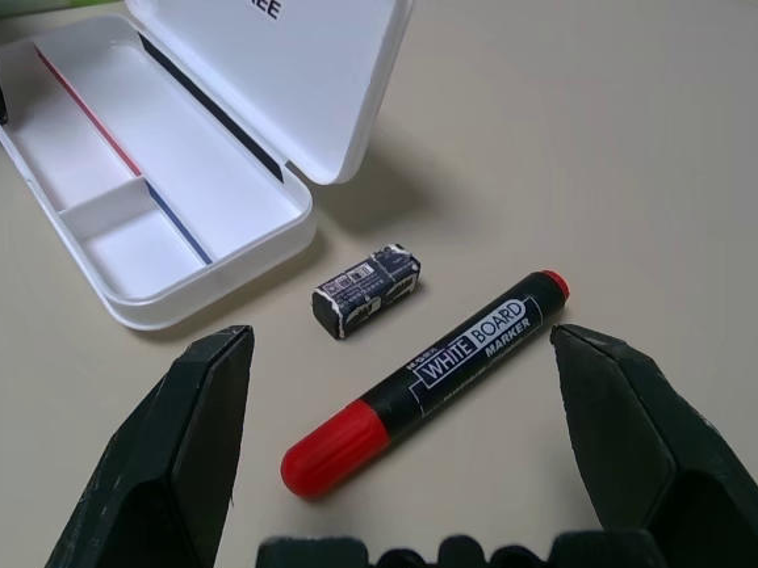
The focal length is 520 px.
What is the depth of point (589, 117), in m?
0.28
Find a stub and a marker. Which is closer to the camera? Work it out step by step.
Stub: at (367, 290), depth ≈ 19.2 cm
Marker: at (424, 379), depth ≈ 16.9 cm
Depths: 16.9 < 19.2
Closer to the camera: marker
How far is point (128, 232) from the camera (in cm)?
21.5
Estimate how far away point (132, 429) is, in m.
0.08
